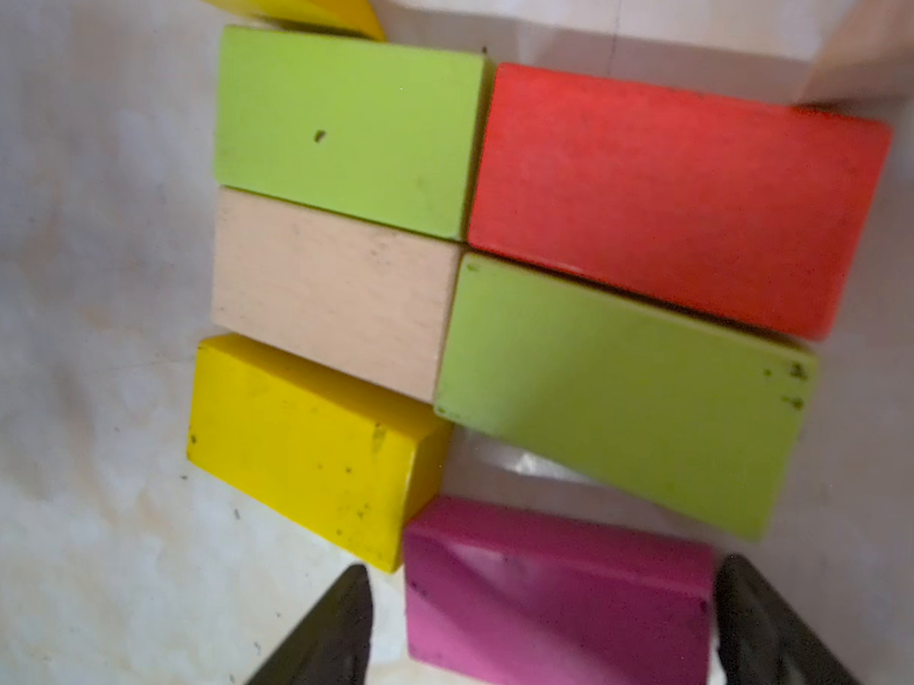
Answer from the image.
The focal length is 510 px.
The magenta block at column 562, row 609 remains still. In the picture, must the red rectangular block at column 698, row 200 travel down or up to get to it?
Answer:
down
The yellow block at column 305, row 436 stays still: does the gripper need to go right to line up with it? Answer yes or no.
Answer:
no
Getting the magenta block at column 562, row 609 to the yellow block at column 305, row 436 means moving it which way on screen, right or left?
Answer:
left
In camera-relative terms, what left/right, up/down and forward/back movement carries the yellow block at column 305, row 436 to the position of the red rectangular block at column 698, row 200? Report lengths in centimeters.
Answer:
right: 7.4, up: 4.1, back: 3.3
